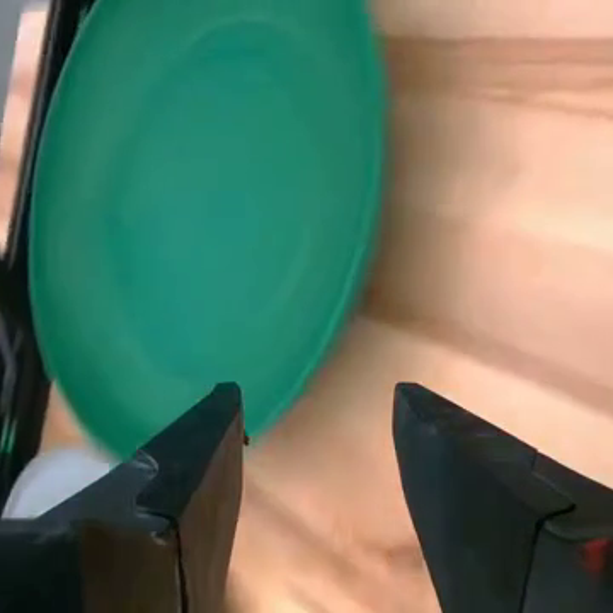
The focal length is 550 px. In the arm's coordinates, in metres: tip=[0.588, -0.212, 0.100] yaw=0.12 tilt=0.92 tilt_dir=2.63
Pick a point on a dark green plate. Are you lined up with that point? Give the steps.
Dark green plate: pixel (208, 215)
Spot straight below the gripper: (524, 400)
Offset right in the picture ≈ -0.144 m
Offset up in the picture ≈ 0.090 m
Picture right, in the arm's axes = (cos(yaw), sin(yaw)) = (cos(0.12), sin(0.12)) = (0.993, 0.120)
Picture up, in the arm's axes = (-sin(yaw), cos(yaw)) = (-0.120, 0.993)
Move = offset right × picture right + offset up × picture up = -0.144 × (0.993, 0.120) + 0.090 × (-0.120, 0.993) = (-0.154, 0.072) m
Target = tip + move = (0.588, -0.212) + (-0.154, 0.072) = (0.434, -0.140) m
Distance to move = √((-0.154)² + 0.072²) = 0.170 m
Lined up (within 0.02 m)? 0.170 ≥ 0.02, so no
